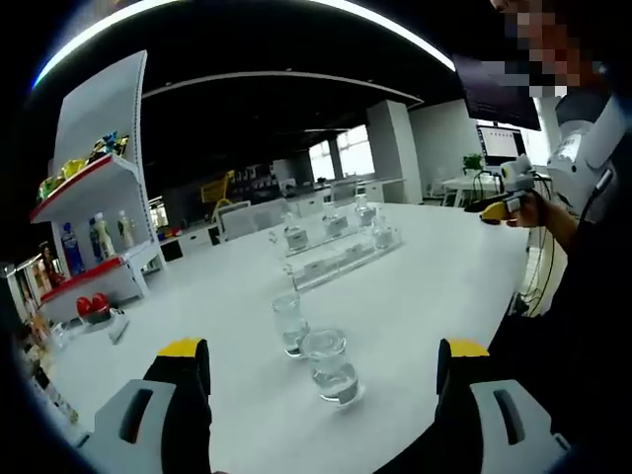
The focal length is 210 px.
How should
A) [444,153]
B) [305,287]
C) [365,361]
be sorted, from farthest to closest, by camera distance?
1. [444,153]
2. [305,287]
3. [365,361]

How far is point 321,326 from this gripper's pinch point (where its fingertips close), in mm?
214

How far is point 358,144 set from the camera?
204.55 inches

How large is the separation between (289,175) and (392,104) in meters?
3.24

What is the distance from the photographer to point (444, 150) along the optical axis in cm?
426.2

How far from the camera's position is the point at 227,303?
17.19 inches

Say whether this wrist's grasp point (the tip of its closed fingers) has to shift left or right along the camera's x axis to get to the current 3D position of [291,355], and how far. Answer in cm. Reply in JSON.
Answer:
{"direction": "left", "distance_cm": 4.1}

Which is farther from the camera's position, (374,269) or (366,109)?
(366,109)

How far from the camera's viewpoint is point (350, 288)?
0.42m

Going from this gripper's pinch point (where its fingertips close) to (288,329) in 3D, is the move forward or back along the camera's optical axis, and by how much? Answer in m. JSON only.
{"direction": "forward", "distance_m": 0.120}

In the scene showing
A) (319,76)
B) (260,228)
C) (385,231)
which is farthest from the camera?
(319,76)

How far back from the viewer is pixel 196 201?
436.9 cm

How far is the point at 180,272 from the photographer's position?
738 millimetres

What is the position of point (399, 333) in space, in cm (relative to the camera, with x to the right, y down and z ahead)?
(11.1, 13.4, 26.7)

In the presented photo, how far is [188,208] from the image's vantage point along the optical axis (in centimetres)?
426.7

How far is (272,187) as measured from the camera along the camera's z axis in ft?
17.26

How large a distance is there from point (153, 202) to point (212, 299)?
519.6cm

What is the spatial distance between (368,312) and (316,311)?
0.10m

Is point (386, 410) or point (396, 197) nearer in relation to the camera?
point (386, 410)

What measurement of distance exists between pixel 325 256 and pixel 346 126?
5599mm

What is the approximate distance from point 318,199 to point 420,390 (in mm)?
2816

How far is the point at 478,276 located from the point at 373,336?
0.853ft

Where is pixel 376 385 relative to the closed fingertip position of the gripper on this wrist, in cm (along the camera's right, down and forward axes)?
(6.4, 11.5, 6.7)

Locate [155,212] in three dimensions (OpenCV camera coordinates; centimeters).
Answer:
(-401.4, -66.9, 378.8)

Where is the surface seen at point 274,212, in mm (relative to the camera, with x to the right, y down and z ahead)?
(-317, -181, 1323)

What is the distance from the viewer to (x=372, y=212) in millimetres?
583

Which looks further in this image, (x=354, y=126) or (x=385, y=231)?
(x=354, y=126)
